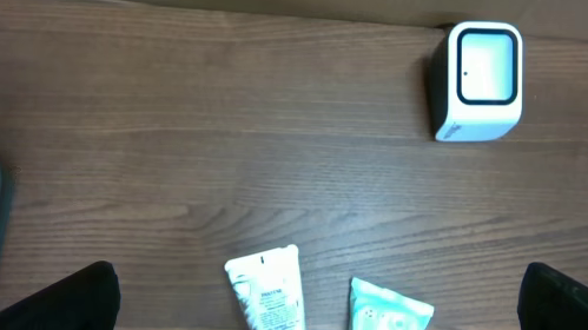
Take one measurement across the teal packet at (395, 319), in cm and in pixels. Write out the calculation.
Actual size ≈ 8.2 cm
Endpoints: (350, 318), (428, 321)
Apparent size = √((428 − 350)² + (321 − 318)²) = 78 px
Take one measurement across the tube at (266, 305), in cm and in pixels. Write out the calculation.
Actual size ≈ 6.0 cm
Endpoints: (241, 308), (302, 301)
Apparent size = √((302 − 241)² + (308 − 301)²) = 61 px
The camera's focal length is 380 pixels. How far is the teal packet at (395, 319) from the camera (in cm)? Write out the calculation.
Depth = focal length × actual size / apparent size = 380 × 8.2 / 78 = 39.9 cm
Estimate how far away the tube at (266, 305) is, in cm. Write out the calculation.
Depth = focal length × actual size / apparent size = 380 × 6.0 / 61 = 37.4 cm
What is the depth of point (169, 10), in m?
0.49
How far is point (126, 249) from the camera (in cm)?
39.8
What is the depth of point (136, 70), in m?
0.46
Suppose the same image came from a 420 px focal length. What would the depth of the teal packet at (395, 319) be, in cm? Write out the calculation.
Depth = focal length × actual size / apparent size = 420 × 8.2 / 78 = 44.2 cm
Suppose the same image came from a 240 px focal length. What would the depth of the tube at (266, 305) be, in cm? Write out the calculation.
Depth = focal length × actual size / apparent size = 240 × 6.0 / 61 = 23.6 cm
